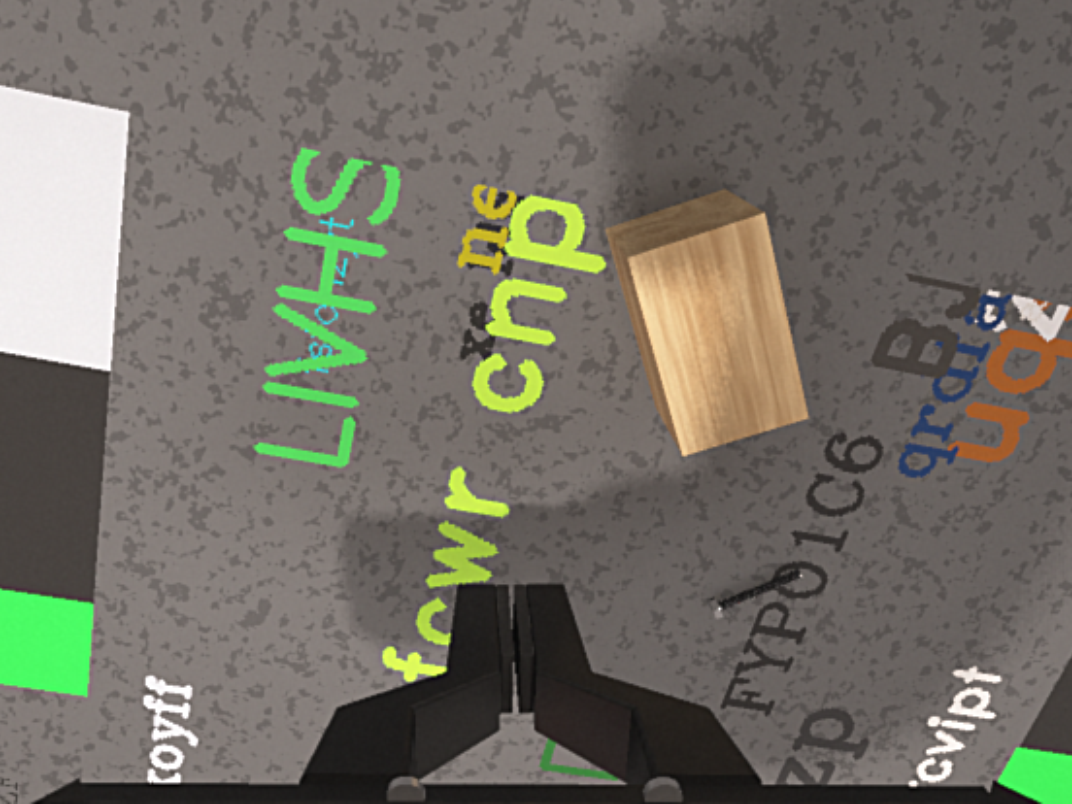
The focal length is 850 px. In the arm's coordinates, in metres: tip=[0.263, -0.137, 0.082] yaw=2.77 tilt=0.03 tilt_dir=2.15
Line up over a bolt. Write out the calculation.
Bolt: at (752, 593)
Going straight down, the gripper lands at: (496, 493)
Gap right in the picture ≈ 0.066 m
Gap up in the picture ≈ -0.028 m
Picture right, in the arm's axes = (cos(yaw), sin(yaw)) = (cos(2.77), sin(2.77)) = (-0.932, 0.363)
Picture up, in the arm's axes = (-sin(yaw), cos(yaw)) = (-0.363, -0.932)
Move = gap right × picture right + gap up × picture up = 0.066 × (-0.932, 0.363) + (-0.028) × (-0.363, -0.932) = (-0.051, 0.050) m
Target = tip + move = (0.263, -0.137) + (-0.051, 0.050) = (0.212, -0.087) m
Distance to move = √((-0.051)² + 0.050²) = 0.071 m
Lined up to begin with (within 0.02 m)? 0.071 ≥ 0.02, so no
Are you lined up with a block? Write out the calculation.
Block: at (709, 319)
Going straight down, the gripper lands at: (496, 493)
Gap right in the picture ≈ 0.039 m
Gap up in the picture ≈ 0.053 m
Picture right, in the arm's axes = (cos(yaw), sin(yaw)) = (cos(2.77), sin(2.77)) = (-0.932, 0.363)
Picture up, in the arm's axes = (-sin(yaw), cos(yaw)) = (-0.363, -0.932)
Move = gap right × picture right + gap up × picture up = 0.039 × (-0.932, 0.363) + 0.053 × (-0.363, -0.932) = (-0.056, -0.035) m
Target = tip + move = (0.263, -0.137) + (-0.056, -0.035) = (0.207, -0.172) m
Distance to move = √((-0.056)² + (-0.035)²) = 0.066 m
Lined up (within 0.02 m)? 0.066 ≥ 0.02, so no
